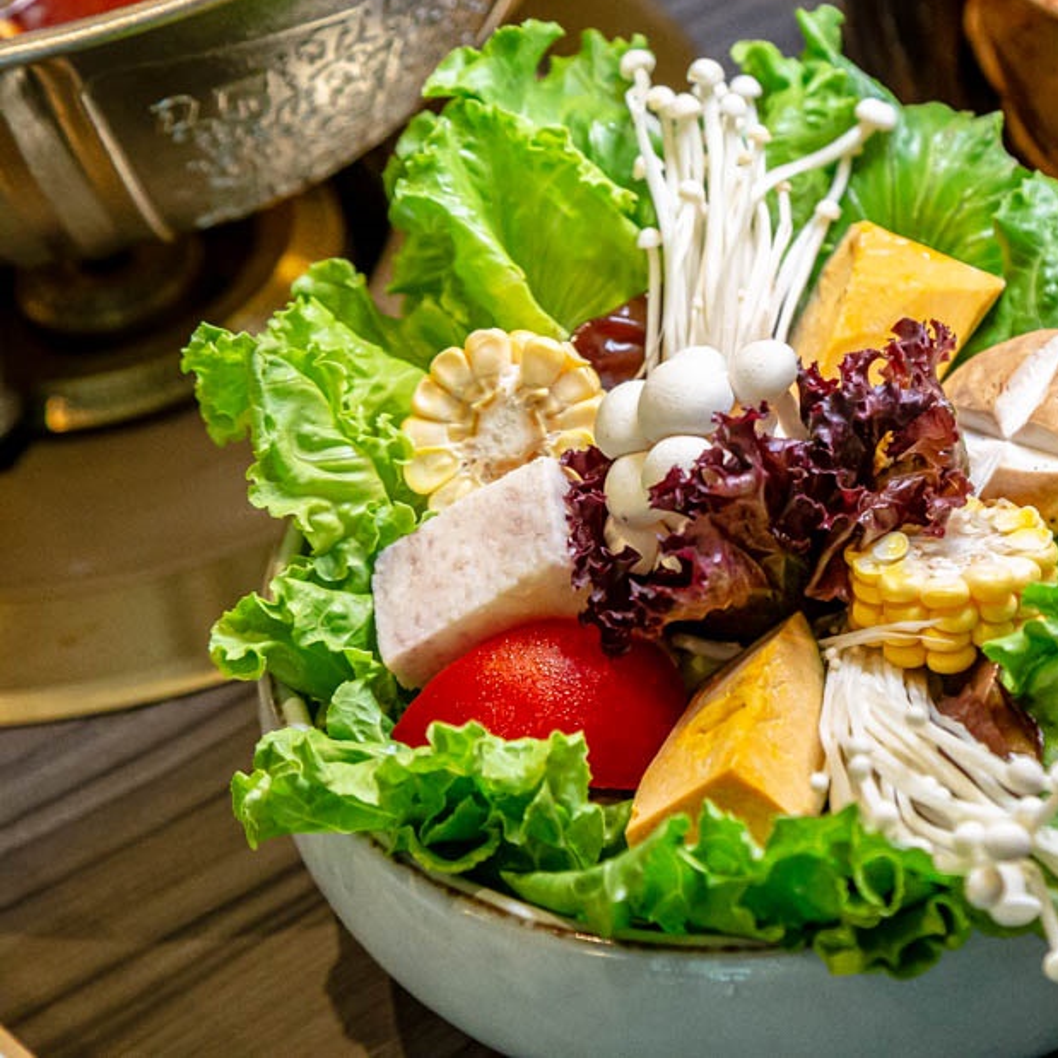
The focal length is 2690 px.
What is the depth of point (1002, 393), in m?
0.547
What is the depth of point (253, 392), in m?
0.553
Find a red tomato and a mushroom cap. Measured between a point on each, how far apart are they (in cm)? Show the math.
Red tomato: pixel (559, 696), depth ≈ 51.6 cm
Mushroom cap: pixel (1045, 421), depth ≈ 53.8 cm
Difference in the image plane ≈ 10.9 cm
Depth difference = 53.8 - 51.6 = 2.2 cm
Distance = √(difference in the image plane² + depth difference²) = √(10.9² + 2.2²) = 11.1 cm
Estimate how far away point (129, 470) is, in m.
0.676
